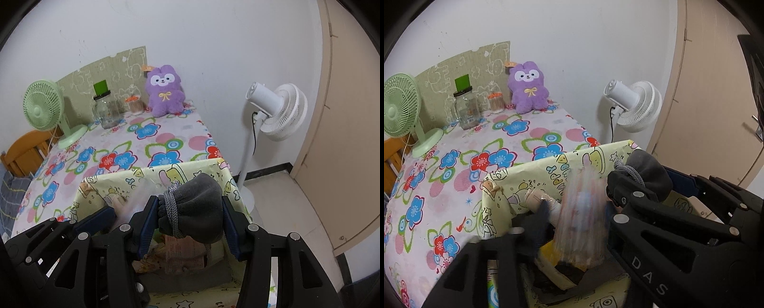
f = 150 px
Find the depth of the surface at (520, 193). Approximately 15.7 centimetres.
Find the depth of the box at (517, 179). Approximately 14.4 centimetres.
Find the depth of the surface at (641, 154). Approximately 13.4 centimetres.
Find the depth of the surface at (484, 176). Approximately 25.4 centimetres.
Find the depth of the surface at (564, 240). Approximately 10.0 centimetres.
